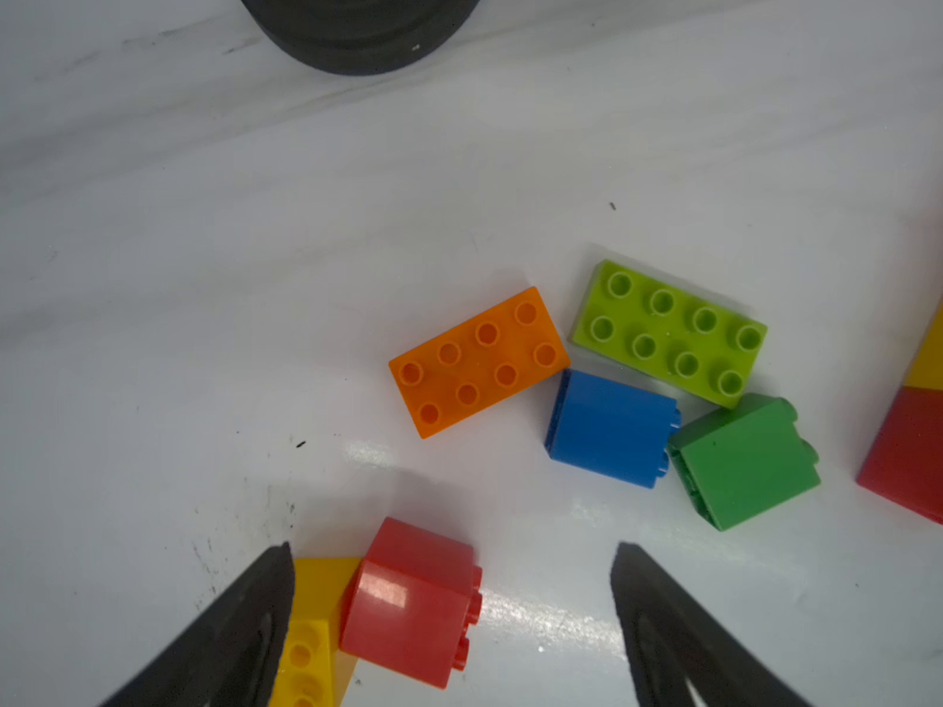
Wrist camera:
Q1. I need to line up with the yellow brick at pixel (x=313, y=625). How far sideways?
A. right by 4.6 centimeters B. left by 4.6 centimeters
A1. B

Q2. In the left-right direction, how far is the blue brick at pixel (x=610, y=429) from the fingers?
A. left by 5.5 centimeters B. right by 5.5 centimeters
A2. B

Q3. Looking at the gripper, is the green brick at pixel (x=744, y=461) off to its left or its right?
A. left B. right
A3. B

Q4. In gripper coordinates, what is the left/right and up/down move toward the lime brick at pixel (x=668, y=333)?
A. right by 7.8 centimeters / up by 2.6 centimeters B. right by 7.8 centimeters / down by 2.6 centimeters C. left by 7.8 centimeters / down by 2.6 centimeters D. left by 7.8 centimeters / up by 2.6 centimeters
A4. A

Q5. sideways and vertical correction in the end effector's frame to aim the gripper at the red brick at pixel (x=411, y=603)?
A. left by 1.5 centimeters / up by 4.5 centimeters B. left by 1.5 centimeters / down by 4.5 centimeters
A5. B

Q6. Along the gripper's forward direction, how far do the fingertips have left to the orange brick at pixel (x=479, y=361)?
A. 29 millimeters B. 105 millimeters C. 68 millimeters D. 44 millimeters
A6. C

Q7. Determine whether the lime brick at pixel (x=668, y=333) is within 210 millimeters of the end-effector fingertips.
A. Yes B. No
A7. A

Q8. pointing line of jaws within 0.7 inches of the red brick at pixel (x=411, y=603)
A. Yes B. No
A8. B

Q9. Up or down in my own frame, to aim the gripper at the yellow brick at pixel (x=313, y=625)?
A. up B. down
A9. B

